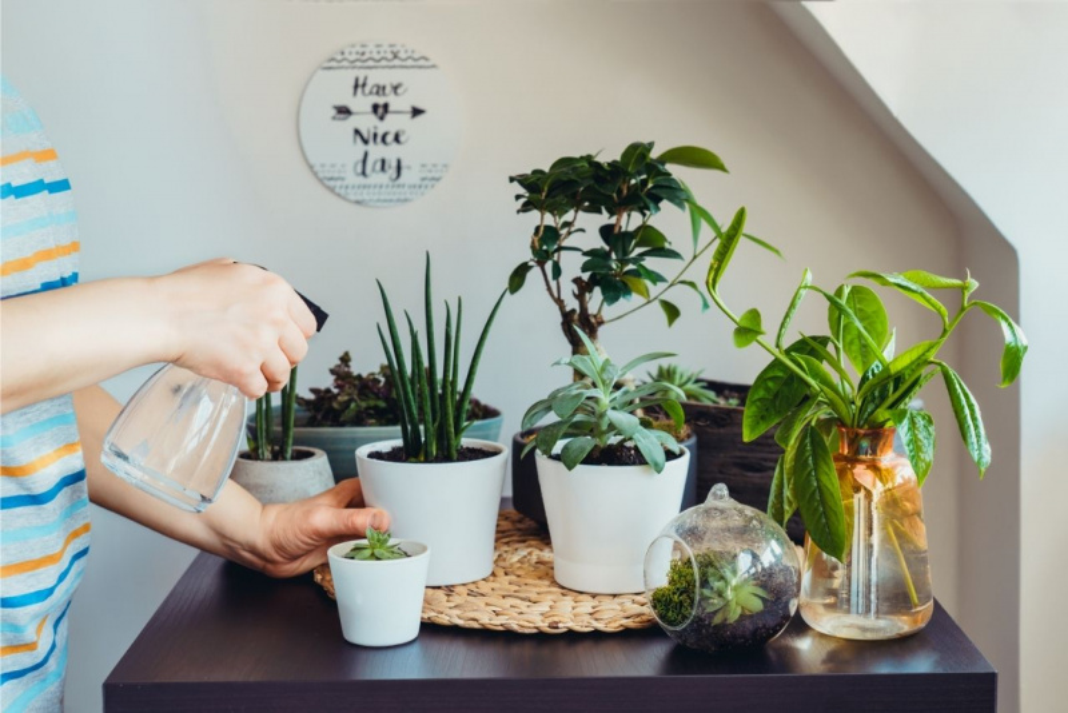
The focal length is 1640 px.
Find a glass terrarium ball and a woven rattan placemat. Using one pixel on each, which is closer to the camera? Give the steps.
Glass terrarium ball: pixel (722, 576), depth ≈ 145.8 cm
Woven rattan placemat: pixel (523, 593), depth ≈ 161.4 cm
Depths: 145.8 < 161.4
Closer to the camera: glass terrarium ball
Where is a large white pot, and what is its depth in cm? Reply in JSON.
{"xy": [608, 520], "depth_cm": 158.8}
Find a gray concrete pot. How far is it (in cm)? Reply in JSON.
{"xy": [283, 477], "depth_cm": 177.2}
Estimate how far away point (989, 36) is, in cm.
200.9
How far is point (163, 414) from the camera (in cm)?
146.9
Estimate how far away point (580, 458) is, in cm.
153.9
